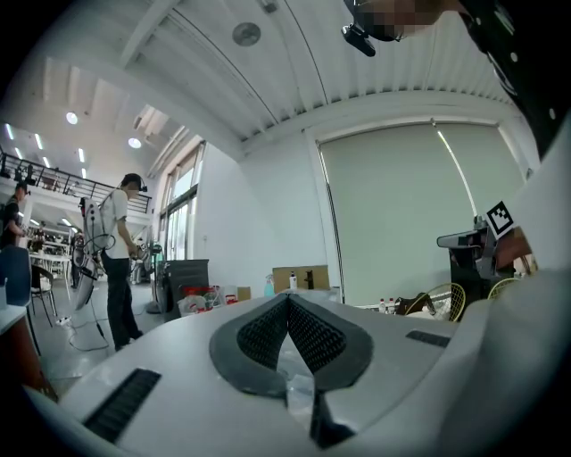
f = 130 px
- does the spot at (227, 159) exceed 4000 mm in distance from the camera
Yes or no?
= no
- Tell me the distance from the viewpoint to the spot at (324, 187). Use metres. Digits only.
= 1.343
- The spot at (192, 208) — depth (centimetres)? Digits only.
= 295.5
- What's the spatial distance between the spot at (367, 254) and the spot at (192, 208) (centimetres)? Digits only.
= 367.0
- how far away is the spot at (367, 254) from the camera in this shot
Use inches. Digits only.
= 49.5
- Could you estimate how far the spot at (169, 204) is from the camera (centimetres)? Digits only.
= 366.2
